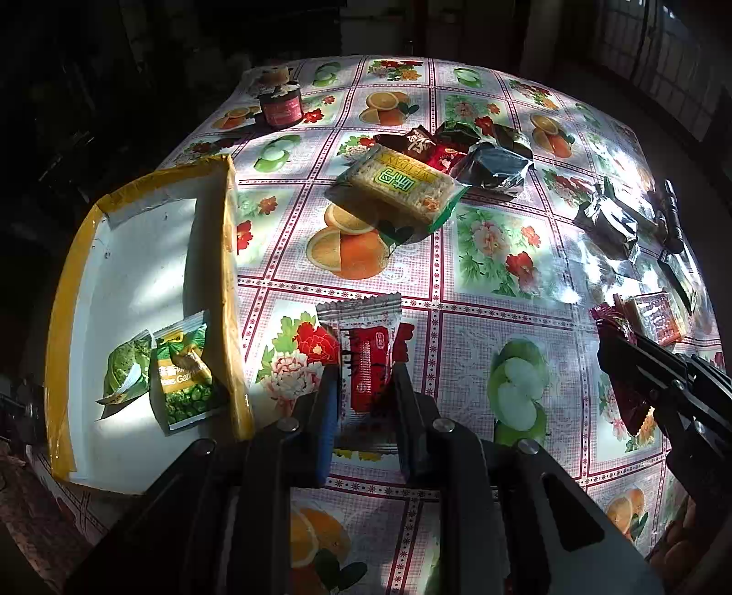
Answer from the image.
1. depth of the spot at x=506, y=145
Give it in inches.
10.6 in.
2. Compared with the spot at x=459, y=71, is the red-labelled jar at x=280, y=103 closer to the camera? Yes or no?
Yes.
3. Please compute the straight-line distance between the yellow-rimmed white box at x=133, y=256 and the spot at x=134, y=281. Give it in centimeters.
3.4 cm.
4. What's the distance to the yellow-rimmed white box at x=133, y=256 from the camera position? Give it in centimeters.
21.3 cm.
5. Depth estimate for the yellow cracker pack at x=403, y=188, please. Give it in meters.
0.217 m.
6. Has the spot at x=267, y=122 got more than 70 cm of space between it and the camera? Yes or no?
No.
